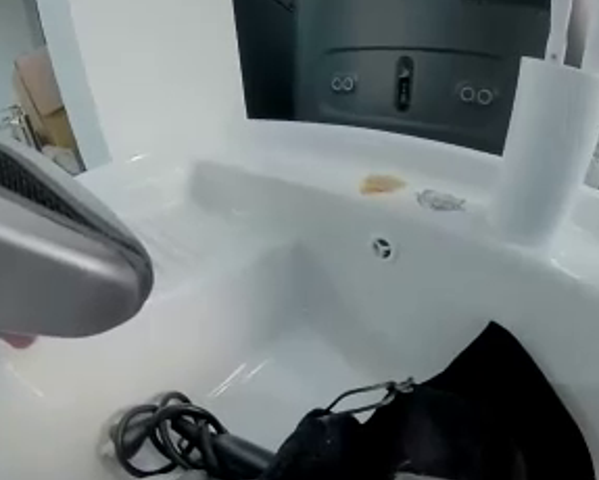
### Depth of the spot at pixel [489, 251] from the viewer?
19.6 cm

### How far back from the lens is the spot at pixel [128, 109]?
40.1 cm

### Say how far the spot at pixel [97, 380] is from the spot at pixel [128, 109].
35.9 cm

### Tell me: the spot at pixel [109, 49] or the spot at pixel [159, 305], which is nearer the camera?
the spot at pixel [159, 305]

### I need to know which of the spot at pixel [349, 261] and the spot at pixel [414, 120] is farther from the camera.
the spot at pixel [414, 120]

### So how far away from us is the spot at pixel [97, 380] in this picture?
19.5 cm

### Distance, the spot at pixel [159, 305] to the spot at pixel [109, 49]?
35.2 cm

